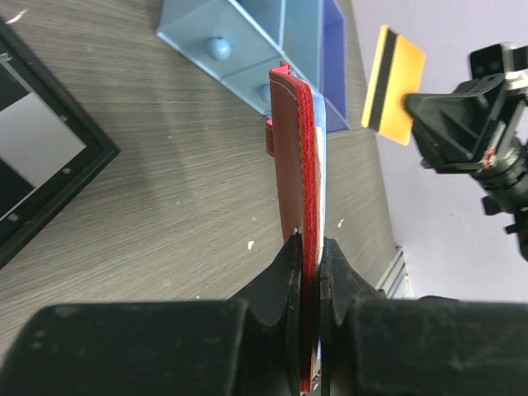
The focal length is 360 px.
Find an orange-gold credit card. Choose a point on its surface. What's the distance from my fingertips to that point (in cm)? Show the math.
Where the fingertips would meet: at (308, 242), depth ≈ 14.9 cm
Orange-gold credit card: at (399, 57), depth ≈ 29.3 cm
Forward = object depth − fingertip depth = 29.3 − 14.9 = 14.4 cm
Right of the fingertips ≈ 7.2 cm
Down from the fingertips ≈ -13.5 cm
Distance = √(forward² + right² + down²) = √(14.4² + 7.2² + (-13.5)²) = 21.0 cm
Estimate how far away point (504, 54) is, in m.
0.36
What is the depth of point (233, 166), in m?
0.35
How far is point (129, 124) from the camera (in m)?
0.25
